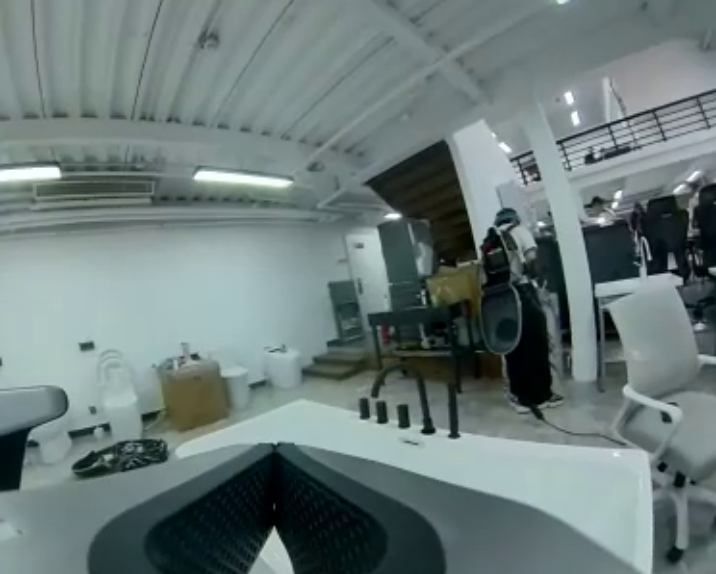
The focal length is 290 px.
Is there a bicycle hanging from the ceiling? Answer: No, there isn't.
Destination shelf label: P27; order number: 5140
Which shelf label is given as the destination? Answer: The destination shelf label is P27.
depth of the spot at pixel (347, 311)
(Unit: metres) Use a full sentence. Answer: Measured from the camera, the spot at pixel (347, 311) is 4.96 meters away.
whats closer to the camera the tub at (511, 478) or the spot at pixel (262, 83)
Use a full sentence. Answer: Between the tub at (511, 478) and the spot at pixel (262, 83), the one more in the foreground is the tub at (511, 478).
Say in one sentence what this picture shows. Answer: It shows a large indoor workspace with white walls, bathroom fixtures, office chairs and a person standing near a white column.
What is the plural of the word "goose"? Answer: Geese
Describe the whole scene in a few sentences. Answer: A white tub with black taps sits in the foreground, with part of a dark gripper at the bottom edge. Behind it are a cardboard box, white fixtures along a wall, a dark table and a person wearing a backpack. On the right are a white column, office chairs and an upper level with a black railing.
